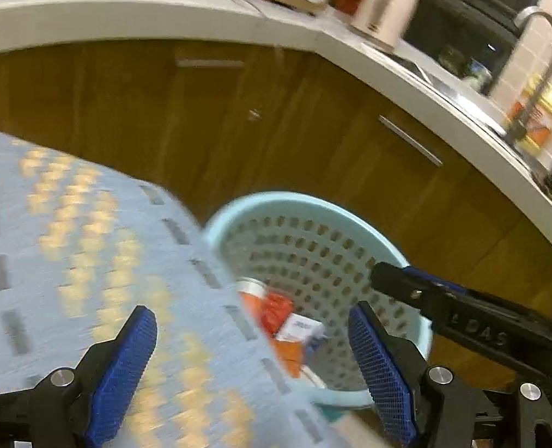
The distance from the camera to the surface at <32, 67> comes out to 27 cm.
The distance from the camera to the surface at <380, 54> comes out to 62 cm.
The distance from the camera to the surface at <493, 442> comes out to 6 cm.
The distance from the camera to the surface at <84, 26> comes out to 27 cm.
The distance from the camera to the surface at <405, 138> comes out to 57 cm.
